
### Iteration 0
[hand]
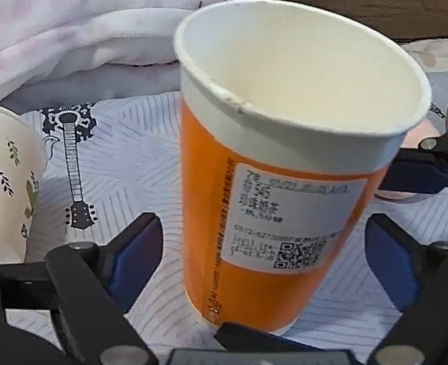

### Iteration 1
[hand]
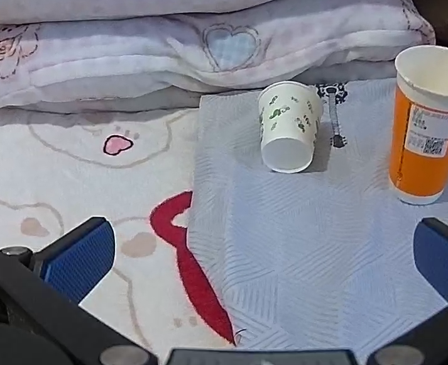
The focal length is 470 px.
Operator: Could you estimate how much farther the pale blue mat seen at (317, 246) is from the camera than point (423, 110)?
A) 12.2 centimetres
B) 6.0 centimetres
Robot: B
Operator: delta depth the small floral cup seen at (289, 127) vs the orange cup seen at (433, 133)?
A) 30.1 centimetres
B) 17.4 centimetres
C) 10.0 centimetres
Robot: C
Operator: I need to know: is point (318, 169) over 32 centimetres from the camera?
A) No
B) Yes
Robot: B
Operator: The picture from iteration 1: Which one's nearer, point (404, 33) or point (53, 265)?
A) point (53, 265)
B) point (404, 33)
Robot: A
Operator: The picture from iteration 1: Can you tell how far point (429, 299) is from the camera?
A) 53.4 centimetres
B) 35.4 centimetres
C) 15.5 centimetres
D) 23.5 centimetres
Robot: B
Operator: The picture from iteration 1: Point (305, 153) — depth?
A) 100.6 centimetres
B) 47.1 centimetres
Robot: B
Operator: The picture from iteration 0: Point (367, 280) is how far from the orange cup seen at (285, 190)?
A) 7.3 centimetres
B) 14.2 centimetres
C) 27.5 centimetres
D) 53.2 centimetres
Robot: B
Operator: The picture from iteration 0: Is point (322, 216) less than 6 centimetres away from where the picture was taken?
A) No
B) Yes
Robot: A
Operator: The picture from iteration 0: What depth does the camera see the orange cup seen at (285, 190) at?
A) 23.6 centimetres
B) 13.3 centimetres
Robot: B
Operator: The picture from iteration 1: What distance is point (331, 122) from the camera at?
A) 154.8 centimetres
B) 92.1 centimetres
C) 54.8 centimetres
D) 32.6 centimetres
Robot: C
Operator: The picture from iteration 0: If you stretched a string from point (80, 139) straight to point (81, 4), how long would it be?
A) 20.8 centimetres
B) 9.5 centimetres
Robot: B
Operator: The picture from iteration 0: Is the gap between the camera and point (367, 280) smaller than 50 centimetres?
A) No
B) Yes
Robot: B
